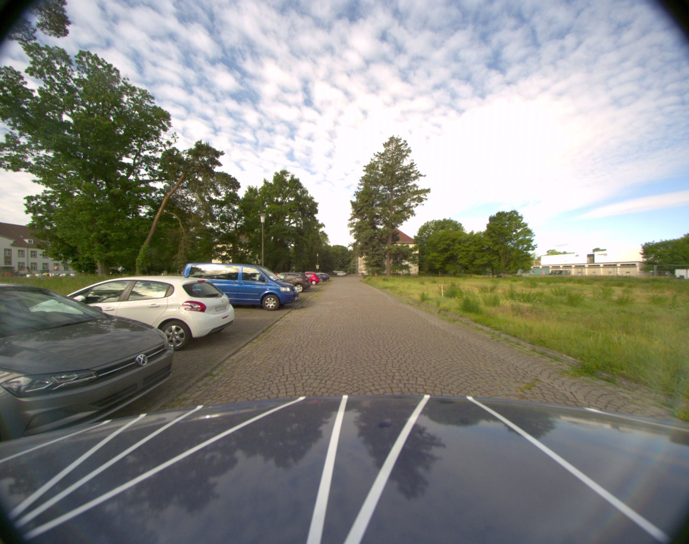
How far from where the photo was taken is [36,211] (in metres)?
42.6

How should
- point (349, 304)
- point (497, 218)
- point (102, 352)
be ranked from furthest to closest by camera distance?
point (497, 218) > point (349, 304) > point (102, 352)

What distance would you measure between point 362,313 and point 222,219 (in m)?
44.3

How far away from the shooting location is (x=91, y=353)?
2.63m

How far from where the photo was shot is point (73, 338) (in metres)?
2.91

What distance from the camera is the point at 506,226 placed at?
3762cm

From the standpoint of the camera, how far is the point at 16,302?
2.99 meters

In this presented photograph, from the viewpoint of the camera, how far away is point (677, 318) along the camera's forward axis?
7.97 meters

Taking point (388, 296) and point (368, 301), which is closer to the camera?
point (368, 301)

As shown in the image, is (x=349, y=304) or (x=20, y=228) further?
(x=20, y=228)

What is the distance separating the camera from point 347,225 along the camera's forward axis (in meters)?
54.9

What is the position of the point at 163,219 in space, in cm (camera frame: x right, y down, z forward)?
(-2642, -807, 3513)

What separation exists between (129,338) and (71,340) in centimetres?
52

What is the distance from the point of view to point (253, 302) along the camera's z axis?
997 centimetres

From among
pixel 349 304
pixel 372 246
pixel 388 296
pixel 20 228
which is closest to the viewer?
pixel 349 304

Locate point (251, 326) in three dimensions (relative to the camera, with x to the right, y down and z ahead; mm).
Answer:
(-3013, 1664, 7723)

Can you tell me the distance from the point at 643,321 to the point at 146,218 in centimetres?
4456

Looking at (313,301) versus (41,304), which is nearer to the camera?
(41,304)

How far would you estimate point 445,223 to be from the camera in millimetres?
70777

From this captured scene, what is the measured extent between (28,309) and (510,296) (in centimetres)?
1468

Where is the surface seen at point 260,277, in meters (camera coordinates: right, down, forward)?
(-3.53, 0.14, 9.96)

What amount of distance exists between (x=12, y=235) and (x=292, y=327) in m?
119

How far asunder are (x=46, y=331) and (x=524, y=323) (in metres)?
9.83
